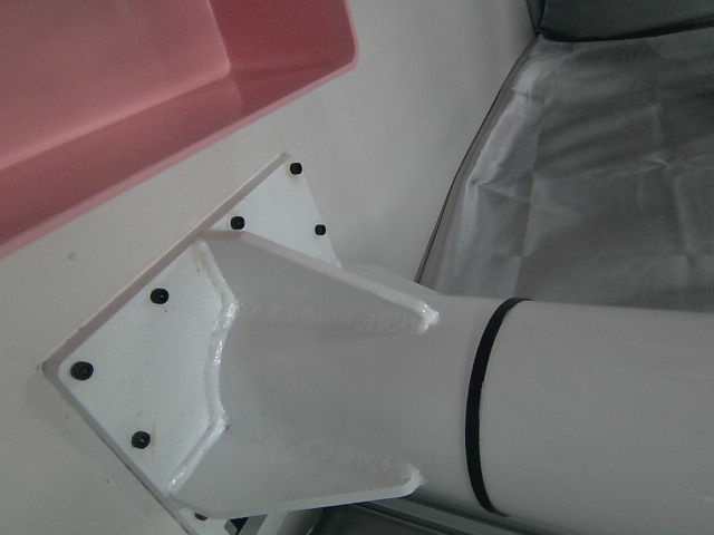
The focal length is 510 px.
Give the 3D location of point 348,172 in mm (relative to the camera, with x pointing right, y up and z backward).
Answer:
(-10, 93, -504)

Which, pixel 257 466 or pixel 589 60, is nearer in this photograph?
pixel 257 466

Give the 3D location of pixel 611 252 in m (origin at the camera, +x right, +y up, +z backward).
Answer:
(0.310, 0.018, -0.630)

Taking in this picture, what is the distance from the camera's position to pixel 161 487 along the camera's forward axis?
0.319 meters

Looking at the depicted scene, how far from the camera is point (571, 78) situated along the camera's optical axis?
0.960m

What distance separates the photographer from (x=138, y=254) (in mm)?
305

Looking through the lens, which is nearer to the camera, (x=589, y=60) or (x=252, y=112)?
(x=252, y=112)

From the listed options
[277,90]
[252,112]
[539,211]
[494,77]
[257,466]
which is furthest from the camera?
[494,77]

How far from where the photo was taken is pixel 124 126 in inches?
11.17

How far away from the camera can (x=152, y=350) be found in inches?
12.25

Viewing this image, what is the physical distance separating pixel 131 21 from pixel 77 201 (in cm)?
15.9

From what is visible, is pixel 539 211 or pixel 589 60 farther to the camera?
pixel 589 60

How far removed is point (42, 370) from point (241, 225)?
0.159 m

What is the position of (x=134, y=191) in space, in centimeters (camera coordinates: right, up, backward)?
(-13.1, 4.5, -30.1)

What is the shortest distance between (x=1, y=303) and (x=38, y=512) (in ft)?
0.358

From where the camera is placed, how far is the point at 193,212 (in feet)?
1.115

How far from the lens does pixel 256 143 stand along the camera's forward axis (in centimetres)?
38.9

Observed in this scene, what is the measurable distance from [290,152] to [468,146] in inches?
17.24

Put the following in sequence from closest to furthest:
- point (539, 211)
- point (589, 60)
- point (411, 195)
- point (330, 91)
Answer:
point (330, 91)
point (411, 195)
point (539, 211)
point (589, 60)

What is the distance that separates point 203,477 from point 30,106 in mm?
236

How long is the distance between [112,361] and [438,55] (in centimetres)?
57.3

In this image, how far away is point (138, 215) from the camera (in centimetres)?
30.4

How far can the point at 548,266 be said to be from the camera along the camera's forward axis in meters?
0.632
